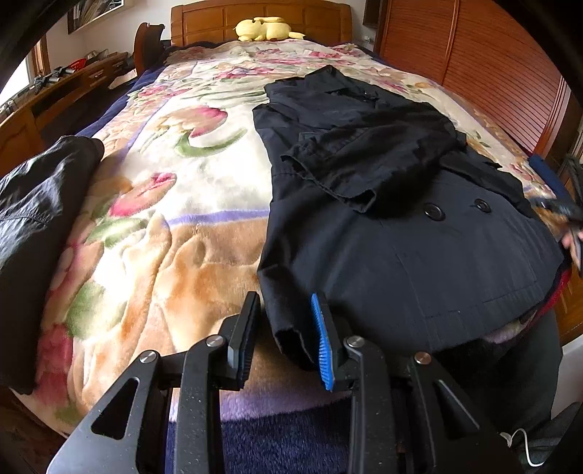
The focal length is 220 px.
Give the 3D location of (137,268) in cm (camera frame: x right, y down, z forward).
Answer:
(-11.2, 1.7, 14.3)

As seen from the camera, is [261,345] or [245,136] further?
[245,136]

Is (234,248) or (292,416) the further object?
(234,248)

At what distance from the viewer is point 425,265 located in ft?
0.48

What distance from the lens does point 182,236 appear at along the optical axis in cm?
16.8

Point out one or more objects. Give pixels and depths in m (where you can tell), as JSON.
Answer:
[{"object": "yellow plush toy", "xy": [266, 29]}, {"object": "large black double-breasted coat", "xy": [382, 204], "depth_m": 0.183}, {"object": "floral blanket", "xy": [175, 204], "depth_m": 0.198}, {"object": "wooden wardrobe", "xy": [491, 73]}, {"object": "desk", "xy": [66, 91]}]

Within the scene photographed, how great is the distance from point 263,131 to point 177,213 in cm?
15.4

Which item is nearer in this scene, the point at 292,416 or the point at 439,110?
the point at 292,416

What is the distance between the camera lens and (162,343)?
0.10 meters

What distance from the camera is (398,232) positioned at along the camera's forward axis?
6.56 inches

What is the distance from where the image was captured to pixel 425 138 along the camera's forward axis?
24.8cm

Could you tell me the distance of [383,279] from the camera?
0.451 feet

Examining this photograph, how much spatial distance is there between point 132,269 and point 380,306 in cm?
17.6

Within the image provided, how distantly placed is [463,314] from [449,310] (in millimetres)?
14

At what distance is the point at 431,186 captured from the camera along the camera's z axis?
0.21m

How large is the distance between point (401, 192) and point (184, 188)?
0.22m

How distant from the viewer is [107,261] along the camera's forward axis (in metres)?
0.15

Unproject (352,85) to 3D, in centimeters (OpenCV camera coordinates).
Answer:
(16.7, -39.8, 43.8)
